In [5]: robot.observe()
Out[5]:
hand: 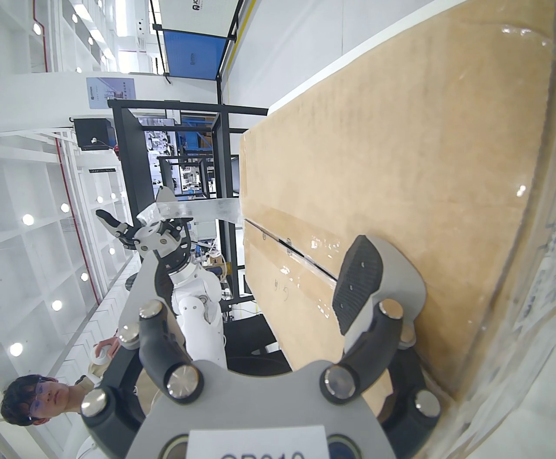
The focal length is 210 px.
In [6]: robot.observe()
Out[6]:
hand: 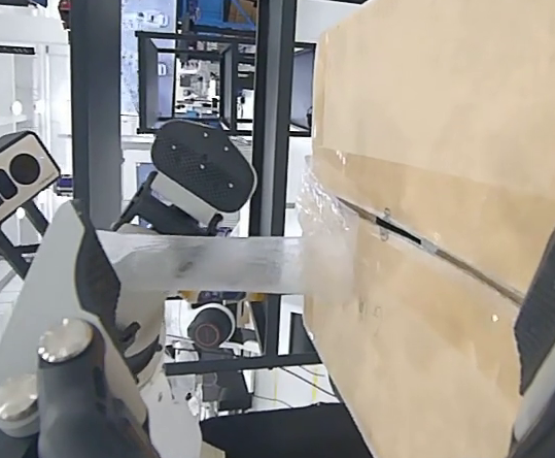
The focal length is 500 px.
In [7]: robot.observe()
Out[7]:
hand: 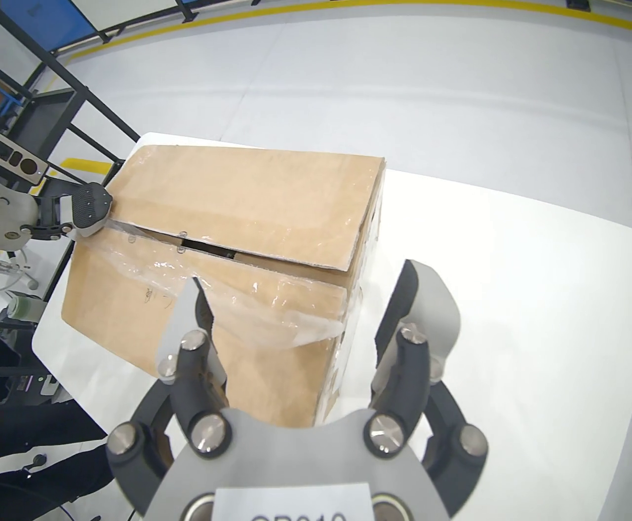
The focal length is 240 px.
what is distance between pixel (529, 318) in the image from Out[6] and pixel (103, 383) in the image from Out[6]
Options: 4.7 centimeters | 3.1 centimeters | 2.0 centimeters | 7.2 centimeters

7.2 centimeters

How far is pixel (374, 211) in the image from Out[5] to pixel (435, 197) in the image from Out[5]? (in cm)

2.9 centimeters

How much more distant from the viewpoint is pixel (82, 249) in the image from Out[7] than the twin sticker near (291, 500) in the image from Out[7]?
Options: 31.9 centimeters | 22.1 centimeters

22.1 centimeters

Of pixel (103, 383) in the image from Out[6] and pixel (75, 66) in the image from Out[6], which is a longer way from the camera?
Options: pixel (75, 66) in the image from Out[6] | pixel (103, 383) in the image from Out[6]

pixel (75, 66) in the image from Out[6]

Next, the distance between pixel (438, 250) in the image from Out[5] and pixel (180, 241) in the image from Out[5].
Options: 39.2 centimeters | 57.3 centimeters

39.2 centimeters

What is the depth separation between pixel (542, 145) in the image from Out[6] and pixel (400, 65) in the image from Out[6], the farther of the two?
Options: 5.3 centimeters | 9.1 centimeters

9.1 centimeters

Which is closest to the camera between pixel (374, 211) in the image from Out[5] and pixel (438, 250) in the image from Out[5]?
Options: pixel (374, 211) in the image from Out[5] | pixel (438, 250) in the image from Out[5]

pixel (438, 250) in the image from Out[5]

